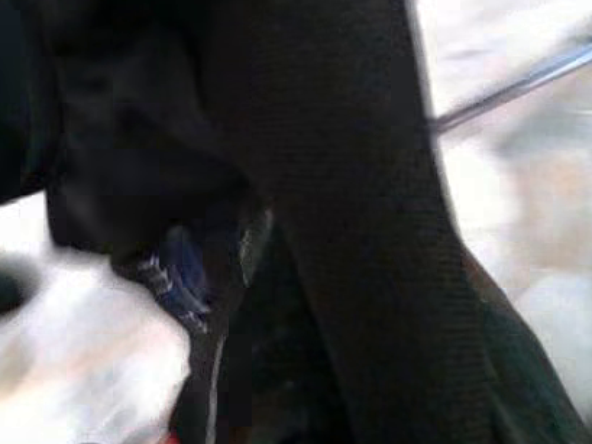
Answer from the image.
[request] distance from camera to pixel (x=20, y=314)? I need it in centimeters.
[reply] 71.3 centimeters
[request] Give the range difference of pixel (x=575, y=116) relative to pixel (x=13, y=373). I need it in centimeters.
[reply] 21.6 centimeters
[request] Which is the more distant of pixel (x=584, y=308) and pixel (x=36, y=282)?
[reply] Pixel (x=584, y=308)
